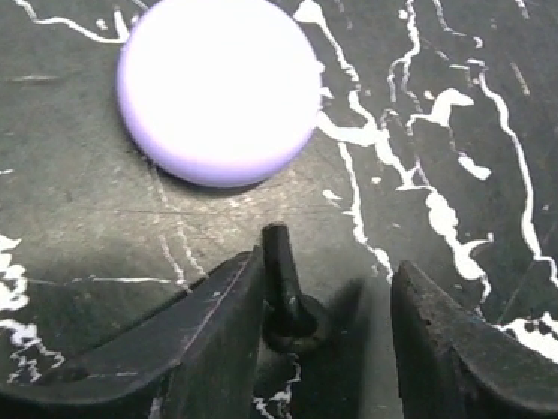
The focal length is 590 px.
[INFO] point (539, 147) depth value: 0.182 m
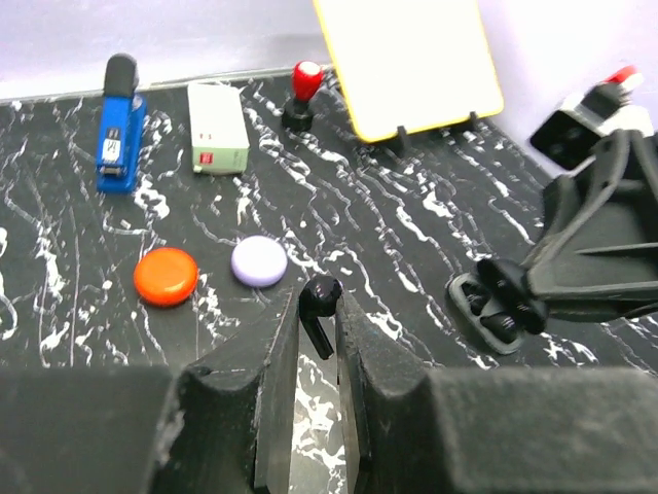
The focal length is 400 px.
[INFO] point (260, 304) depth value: 0.350 m
